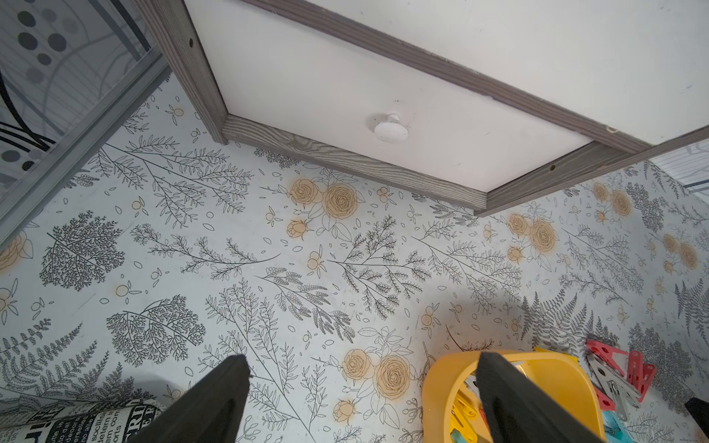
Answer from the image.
> How far ahead of the fingertips is the box at (437, 387), measured along the gripper's pointing direction? Answer in m.
0.077
> How far to the side of the end effector does the box at (437, 387) lie? Answer in m.
right: 0.071
> Quick one: in the hand's frame, is the box at (437, 387) up or down from the tool line, and how far? Answer in m.
down: 0.140
